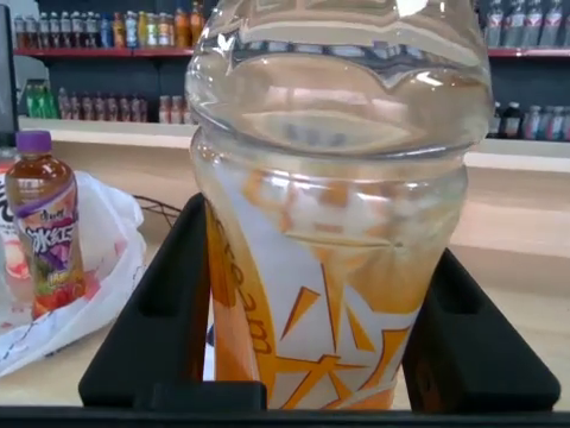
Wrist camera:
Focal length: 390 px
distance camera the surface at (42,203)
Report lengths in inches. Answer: 14.1 in
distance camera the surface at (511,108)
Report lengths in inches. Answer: 69.3 in
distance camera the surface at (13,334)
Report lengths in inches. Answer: 14.0 in
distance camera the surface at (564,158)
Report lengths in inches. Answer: 19.9 in
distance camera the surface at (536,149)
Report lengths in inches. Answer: 21.6 in
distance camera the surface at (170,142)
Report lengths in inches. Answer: 24.0 in
